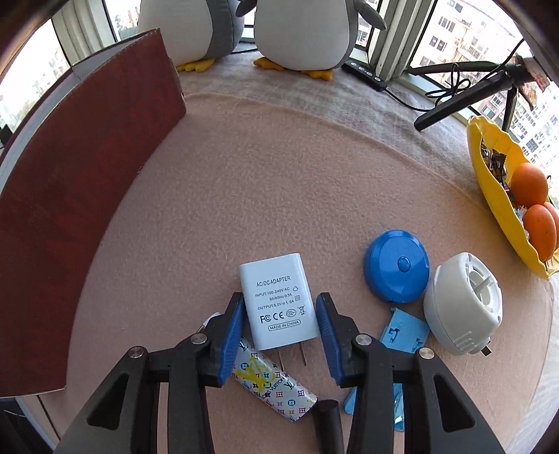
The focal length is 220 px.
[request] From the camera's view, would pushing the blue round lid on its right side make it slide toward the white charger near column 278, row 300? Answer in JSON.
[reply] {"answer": "yes"}
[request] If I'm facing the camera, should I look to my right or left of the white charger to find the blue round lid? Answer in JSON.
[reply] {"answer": "left"}
